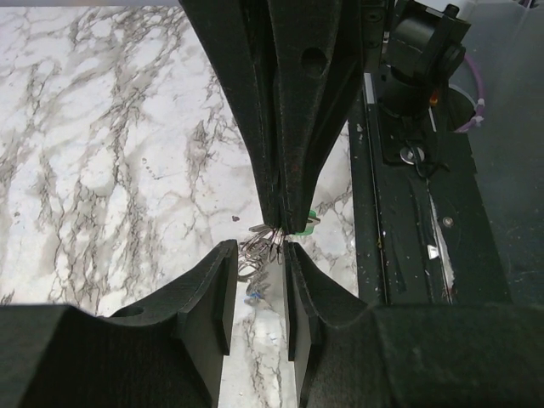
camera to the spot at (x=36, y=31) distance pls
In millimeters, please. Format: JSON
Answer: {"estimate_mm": 604}
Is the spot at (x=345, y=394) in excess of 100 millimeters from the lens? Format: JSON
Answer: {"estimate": false}
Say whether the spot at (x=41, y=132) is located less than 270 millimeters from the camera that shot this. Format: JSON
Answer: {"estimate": false}
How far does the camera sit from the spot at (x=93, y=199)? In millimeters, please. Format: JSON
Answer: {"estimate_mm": 418}
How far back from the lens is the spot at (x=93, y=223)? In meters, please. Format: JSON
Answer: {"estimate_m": 0.400}
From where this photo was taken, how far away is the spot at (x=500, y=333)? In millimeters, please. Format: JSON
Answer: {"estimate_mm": 32}
